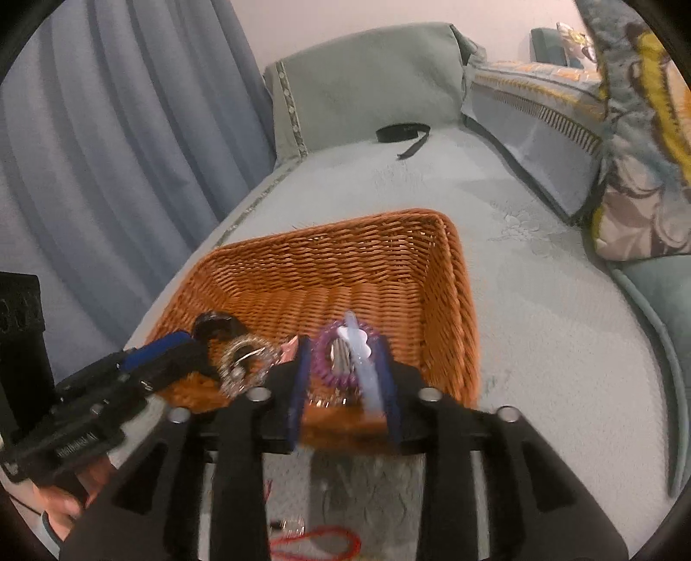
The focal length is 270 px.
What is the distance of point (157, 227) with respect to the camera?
538 millimetres

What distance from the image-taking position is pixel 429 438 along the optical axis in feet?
0.208

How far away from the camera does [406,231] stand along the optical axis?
0.231 metres

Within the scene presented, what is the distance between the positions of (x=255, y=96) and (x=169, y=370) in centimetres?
120.1

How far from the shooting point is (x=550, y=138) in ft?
0.923

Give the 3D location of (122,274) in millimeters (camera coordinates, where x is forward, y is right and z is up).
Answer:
(432, -485, 12)

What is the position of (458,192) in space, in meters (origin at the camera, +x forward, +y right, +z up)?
(0.380, 0.180, 0.139)

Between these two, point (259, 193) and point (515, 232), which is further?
point (259, 193)

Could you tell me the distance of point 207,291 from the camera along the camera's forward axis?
0.958ft

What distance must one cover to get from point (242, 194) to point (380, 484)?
89.2 cm

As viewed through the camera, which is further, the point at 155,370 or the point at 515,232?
the point at 515,232

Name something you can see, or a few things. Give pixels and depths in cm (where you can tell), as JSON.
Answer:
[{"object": "purple coil band", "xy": [328, 366]}, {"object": "bed", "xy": [539, 345], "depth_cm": 16.8}, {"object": "pale blue clip", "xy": [359, 345], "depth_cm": 16.9}]

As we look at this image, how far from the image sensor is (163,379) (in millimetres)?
107

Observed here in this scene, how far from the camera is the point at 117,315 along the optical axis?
16.84 inches

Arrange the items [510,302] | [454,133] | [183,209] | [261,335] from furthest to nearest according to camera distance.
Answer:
1. [454,133]
2. [183,209]
3. [261,335]
4. [510,302]

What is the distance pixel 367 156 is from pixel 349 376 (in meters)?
0.650

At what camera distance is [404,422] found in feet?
0.227

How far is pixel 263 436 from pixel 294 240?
0.220 metres
